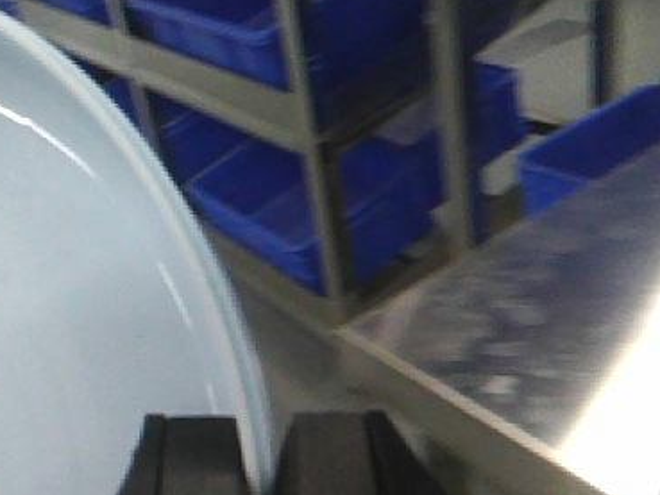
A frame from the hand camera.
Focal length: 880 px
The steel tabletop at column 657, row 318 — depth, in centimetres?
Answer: 47.0cm
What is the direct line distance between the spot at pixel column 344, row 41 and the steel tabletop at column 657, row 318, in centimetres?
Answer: 109.9cm
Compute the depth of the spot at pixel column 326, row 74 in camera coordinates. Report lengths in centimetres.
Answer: 146.9cm
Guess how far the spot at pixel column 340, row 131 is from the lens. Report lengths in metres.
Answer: 1.485m
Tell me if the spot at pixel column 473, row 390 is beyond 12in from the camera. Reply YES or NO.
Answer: YES
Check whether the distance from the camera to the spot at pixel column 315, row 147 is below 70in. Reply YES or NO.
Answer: YES
